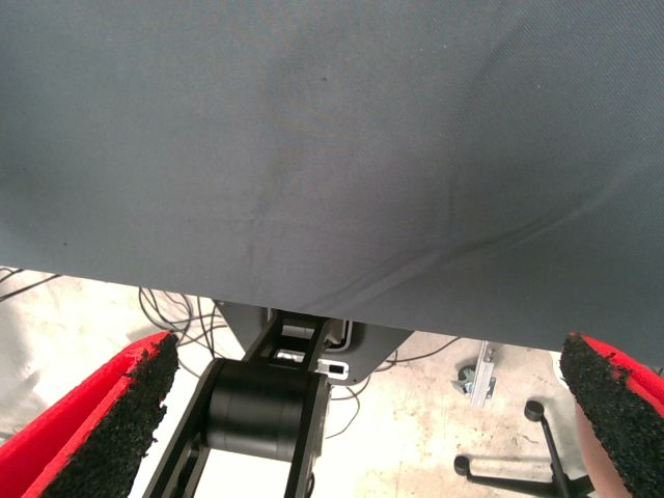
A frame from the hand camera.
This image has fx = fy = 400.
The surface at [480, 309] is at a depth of 0.256m.
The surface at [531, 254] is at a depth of 0.234m.
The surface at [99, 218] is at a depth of 0.261m.
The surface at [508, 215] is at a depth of 0.225m.
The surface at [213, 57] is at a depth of 0.205m.
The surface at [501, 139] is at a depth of 0.207m.
